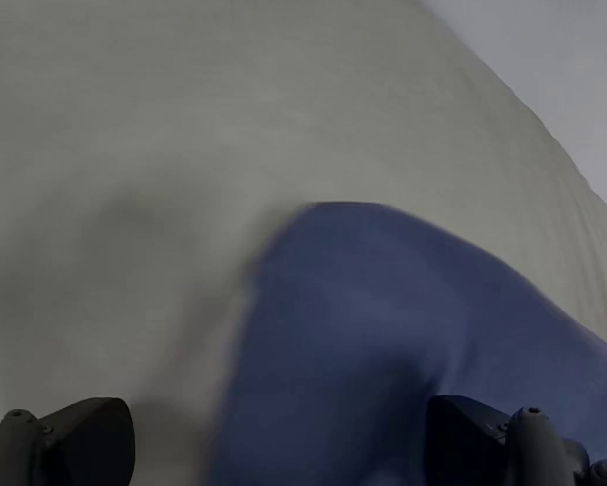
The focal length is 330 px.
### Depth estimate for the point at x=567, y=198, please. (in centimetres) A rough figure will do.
53

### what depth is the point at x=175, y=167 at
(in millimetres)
151

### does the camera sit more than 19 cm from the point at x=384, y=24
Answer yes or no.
Yes

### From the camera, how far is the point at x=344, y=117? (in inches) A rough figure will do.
10

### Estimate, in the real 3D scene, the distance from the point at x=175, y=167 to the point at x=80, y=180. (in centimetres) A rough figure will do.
5

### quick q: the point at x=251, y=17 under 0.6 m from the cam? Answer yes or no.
Yes

